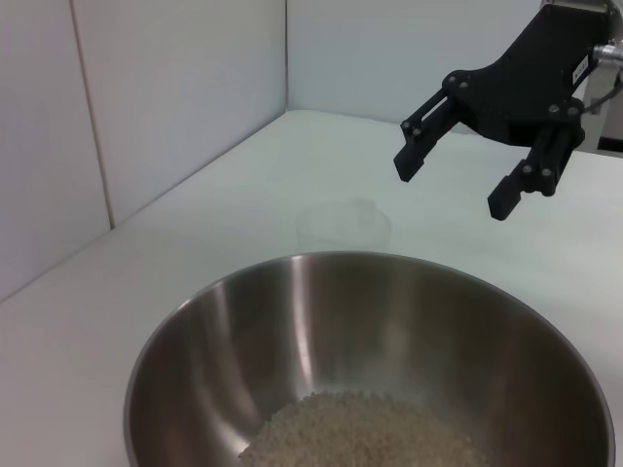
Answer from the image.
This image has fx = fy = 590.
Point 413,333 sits 38 centimetres from the camera.
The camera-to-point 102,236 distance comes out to 56 centimetres.
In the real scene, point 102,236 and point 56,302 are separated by 10 centimetres, point to point.
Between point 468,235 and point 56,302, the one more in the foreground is point 56,302.
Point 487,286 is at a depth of 36 centimetres.
